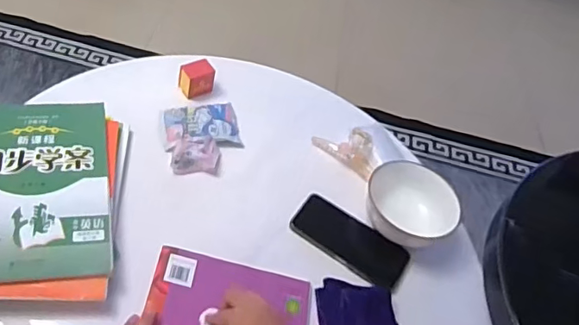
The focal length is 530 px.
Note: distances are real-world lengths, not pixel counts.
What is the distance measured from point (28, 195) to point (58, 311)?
0.17 meters

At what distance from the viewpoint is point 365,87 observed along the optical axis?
181.6cm

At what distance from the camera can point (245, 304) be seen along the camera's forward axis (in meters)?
0.62

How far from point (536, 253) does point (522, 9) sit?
167.3 cm

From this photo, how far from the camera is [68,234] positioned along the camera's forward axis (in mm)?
666

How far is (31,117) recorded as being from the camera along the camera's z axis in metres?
0.76

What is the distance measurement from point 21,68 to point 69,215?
94.0 centimetres

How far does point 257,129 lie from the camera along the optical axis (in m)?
0.91

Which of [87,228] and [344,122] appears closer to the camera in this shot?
[87,228]

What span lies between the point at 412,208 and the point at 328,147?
16.3 cm

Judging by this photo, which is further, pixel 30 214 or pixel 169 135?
pixel 169 135

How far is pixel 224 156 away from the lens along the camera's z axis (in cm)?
86.6

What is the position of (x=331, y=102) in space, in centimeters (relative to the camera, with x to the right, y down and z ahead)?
(7.1, -11.1, 98.4)

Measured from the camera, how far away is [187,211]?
799 millimetres

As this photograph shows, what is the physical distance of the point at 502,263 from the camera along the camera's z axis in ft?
2.57

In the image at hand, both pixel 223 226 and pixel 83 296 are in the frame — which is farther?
pixel 223 226

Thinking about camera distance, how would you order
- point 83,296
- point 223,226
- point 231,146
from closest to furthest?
point 83,296 < point 223,226 < point 231,146

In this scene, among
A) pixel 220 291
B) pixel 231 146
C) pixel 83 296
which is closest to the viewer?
pixel 83 296

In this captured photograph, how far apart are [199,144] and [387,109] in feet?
3.43

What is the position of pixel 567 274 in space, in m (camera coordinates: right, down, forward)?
(0.348, 0.141, 0.788)

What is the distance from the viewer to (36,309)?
64.0cm

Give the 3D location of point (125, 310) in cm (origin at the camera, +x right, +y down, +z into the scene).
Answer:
(-21.6, 19.5, 68.1)

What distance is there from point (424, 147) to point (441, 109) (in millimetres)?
310
